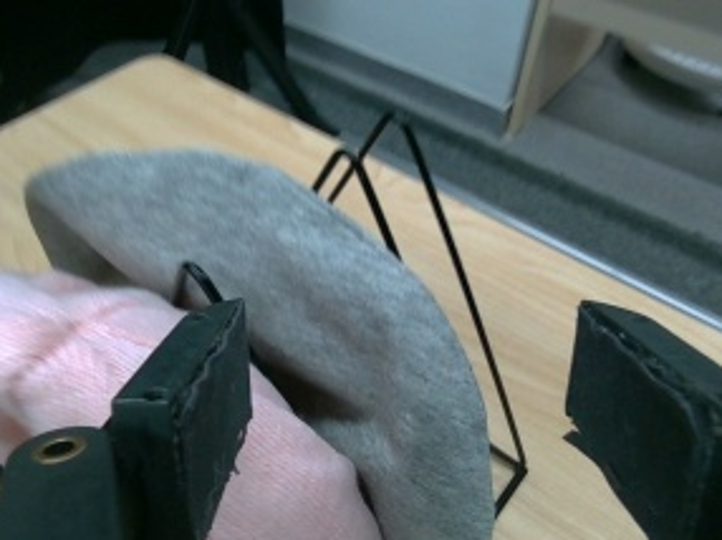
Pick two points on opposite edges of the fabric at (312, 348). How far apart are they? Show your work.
Actual size ≈ 15.6 cm
Edges: (117, 154), (491, 526)
Apparent size = √((491 − 117)² + (526 − 154)²) = 528 px
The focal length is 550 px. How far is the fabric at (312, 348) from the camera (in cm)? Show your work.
Distance = focal length × actual size / apparent size = 550 × 15.6 / 528 = 16.2 cm
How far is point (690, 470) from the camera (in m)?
0.069
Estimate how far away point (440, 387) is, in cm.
14.7
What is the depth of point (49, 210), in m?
0.178
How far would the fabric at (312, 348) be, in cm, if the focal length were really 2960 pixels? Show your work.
Distance = focal length × actual size / apparent size = 2960 × 15.6 / 528 = 87.5 cm
